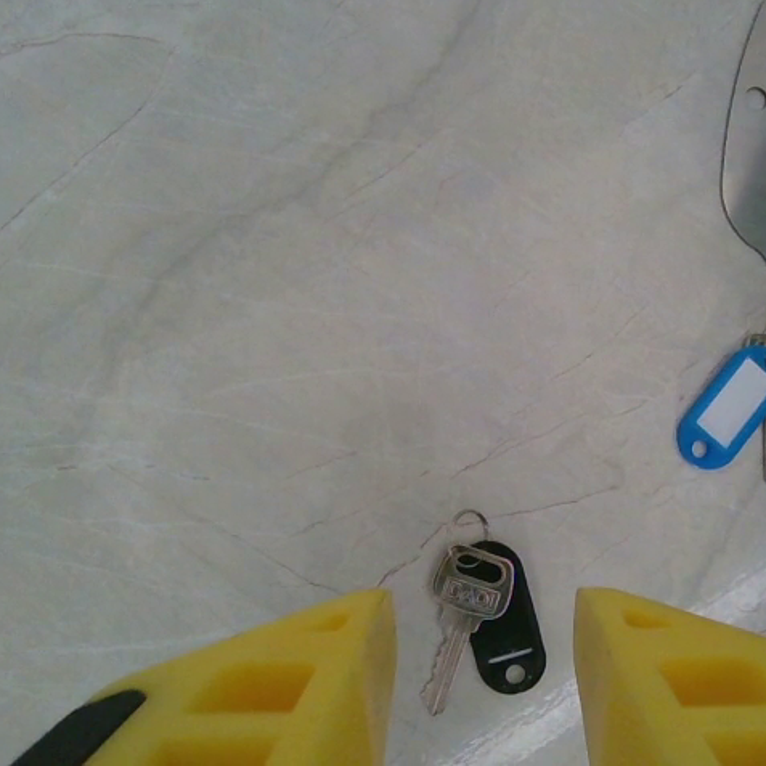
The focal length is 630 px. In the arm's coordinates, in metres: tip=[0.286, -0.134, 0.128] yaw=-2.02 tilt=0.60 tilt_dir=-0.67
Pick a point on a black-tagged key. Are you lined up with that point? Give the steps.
Black-tagged key: pixel (508, 644)
Going straight down, the gripper lands at: (431, 538)
Error right in the image ≈ 0.025 m
Error up in the image ≈ -0.033 m
Image right, in the arm's axes = (cos(yaw), sin(yaw)) = (cos(-2.02), sin(-2.02)) = (-0.434, -0.901)
Image up, in the arm's axes = (-sin(yaw), cos(yaw)) = (0.901, -0.434)
Move = error right × image right + error up × image up = 0.025 × (-0.434, -0.901) + (-0.033) × (0.901, -0.434) = (-0.041, -0.008) m
Target = tip + move = (0.286, -0.134) + (-0.041, -0.008) = (0.245, -0.142) m
Length of the move = √((-0.041)² + (-0.008)²) = 0.042 m
Lined up (within 0.02 m)? 0.042 ≥ 0.02, so no
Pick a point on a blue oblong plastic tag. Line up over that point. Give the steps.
Blue oblong plastic tag: pixel (747, 389)
Going straight down, the gripper lands at: (431, 538)
Error right in the image ≈ 0.110 m
Error up in the image ≈ 0.049 m
Image right, in the arm's axes = (cos(yaw), sin(yaw)) = (cos(-2.02), sin(-2.02)) = (-0.434, -0.901)
Image up, in the arm's axes = (-sin(yaw), cos(yaw)) = (0.901, -0.434)
Move = error right × image right + error up × image up = 0.110 × (-0.434, -0.901) + 0.049 × (0.901, -0.434) = (-0.004, -0.120) m
Target = tip + move = (0.286, -0.134) + (-0.004, -0.120) = (0.282, -0.254) m
Length of the move = √((-0.004)² + (-0.120)²) = 0.120 m
Lined up to begin with (within 0.02 m)? 0.120 ≥ 0.02, so no
